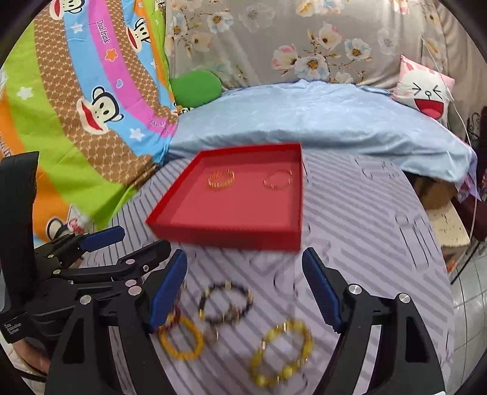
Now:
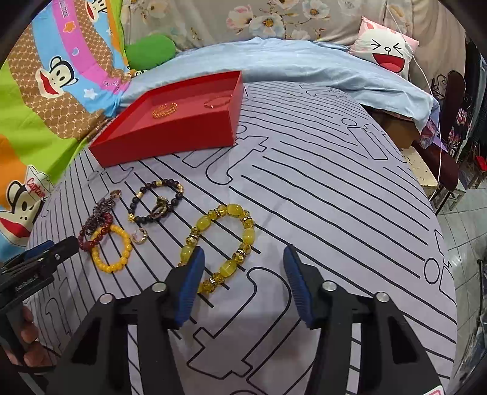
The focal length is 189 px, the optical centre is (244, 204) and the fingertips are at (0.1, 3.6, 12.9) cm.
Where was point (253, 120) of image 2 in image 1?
[316, 219]
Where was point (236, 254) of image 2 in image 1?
[296, 362]
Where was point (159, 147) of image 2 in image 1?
[225, 243]
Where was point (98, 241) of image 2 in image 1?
[168, 330]
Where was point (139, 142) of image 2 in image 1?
[203, 234]
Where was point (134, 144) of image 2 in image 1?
[197, 233]
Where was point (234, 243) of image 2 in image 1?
[295, 353]
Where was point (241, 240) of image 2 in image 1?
[301, 351]
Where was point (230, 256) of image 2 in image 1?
[291, 363]
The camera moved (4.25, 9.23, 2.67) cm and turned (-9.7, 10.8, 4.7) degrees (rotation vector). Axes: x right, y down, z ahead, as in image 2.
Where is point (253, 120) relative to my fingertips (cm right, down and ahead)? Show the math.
Match in image 1: (316, 219)
Lens distortion: too large to triangulate
Depth ≈ 26.8 cm
Right of the camera ≈ 1.3 cm
Down from the camera ≈ -12.9 cm
From the fingertips = (right, down, depth) - fingertips = (1.3, -12.9, 26.8) - (0.1, 3.6, 12.9) = (1.2, -16.5, 13.9) cm
Between the fingers? no
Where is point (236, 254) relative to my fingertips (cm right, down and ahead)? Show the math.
Match in image 1: (296, 362)
Lens distortion: too large to triangulate
Depth ≈ 14.0 cm
Right of the camera = (x - centre x) × depth / focal length = (236 - 244) × 14.0 / 189 = -0.6 cm
Down from the camera = (y - centre y) × depth / focal length = (254 - 204) × 14.0 / 189 = 3.7 cm
From the fingertips = (right, down, depth) - fingertips = (-0.6, 3.7, 14.0) - (0.1, 3.6, 12.9) = (-0.7, 0.1, 1.1) cm
Between the fingers? maybe
